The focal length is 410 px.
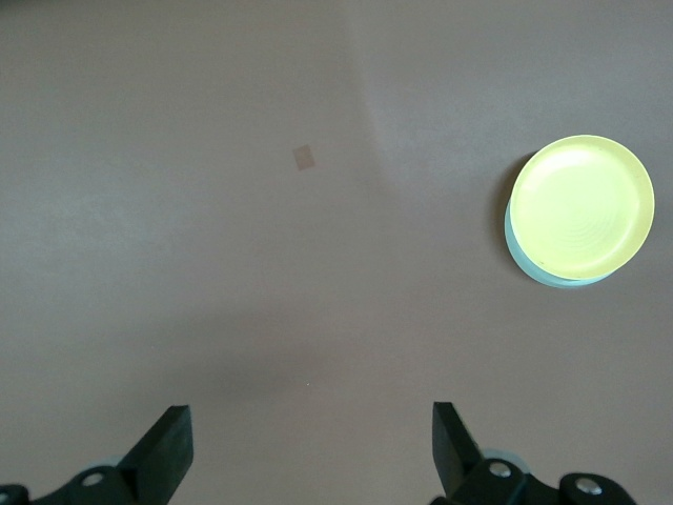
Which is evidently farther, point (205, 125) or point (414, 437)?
point (414, 437)

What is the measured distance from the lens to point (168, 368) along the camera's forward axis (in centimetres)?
58.1

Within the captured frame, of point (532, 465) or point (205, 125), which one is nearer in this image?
point (205, 125)

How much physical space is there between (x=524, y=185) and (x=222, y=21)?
0.45 metres

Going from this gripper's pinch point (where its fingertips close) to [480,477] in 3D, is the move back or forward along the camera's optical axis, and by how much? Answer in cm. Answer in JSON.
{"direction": "back", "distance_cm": 6.3}

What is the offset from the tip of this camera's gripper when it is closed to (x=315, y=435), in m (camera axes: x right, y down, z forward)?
(-0.024, 0.195, 0.422)

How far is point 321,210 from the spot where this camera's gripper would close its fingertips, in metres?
0.41

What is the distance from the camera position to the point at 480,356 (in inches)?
22.50

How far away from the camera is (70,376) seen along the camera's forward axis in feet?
1.92

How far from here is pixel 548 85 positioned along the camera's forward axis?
0.54 metres

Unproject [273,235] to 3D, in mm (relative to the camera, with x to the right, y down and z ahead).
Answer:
(-90, -30, 560)

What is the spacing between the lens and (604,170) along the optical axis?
52.4 cm

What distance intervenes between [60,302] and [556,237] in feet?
2.27

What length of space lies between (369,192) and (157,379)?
403mm

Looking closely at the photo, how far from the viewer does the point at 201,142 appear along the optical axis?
1.805 feet

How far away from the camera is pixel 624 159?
51.1cm

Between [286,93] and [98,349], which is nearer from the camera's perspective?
[286,93]

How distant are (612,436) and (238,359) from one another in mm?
546

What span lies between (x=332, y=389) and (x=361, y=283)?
0.518ft

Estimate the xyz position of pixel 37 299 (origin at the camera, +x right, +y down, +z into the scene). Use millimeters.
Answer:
(-430, 60, 574)

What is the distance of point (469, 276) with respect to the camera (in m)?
0.56

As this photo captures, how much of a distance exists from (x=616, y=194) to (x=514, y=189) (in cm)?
14.2

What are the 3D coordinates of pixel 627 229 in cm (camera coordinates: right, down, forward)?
(37.7, -3.6, 53.0)

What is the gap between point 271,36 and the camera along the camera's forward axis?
1.755 ft

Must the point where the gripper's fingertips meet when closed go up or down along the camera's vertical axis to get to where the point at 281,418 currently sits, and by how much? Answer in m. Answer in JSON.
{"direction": "down", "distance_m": 0.170}
